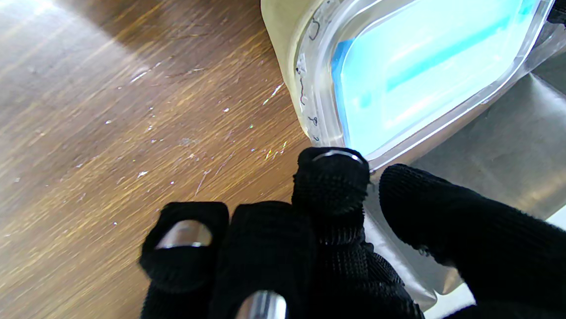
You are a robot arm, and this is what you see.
Q1. In this image, is the spot at pixel (515, 186) over 200 millimetres away from the camera? Answer yes or no.
A1. Yes

Q2. What's nearer the camera in this picture, the spot at pixel (204, 78) or the spot at pixel (63, 66)? Answer in a sentence.
A2. Of the spot at pixel (63, 66) and the spot at pixel (204, 78), the one nearer the lens is the spot at pixel (63, 66).

Q3. Need depth of the spot at pixel (261, 95) from the camera. Answer in a sentence.
A3. The photo places the spot at pixel (261, 95) at a depth of 185 millimetres.

Q4. When you look at this picture and think about how far things are from the camera, which would you say is nearer, the spot at pixel (556, 10) or the spot at pixel (420, 67)? Answer in a sentence.
A4. Between the spot at pixel (556, 10) and the spot at pixel (420, 67), the one more in the foreground is the spot at pixel (420, 67).

Q5. The spot at pixel (206, 97) — depth? Answer in a sentence.
A5. From the viewpoint of this photo, the spot at pixel (206, 97) is 163 millimetres away.

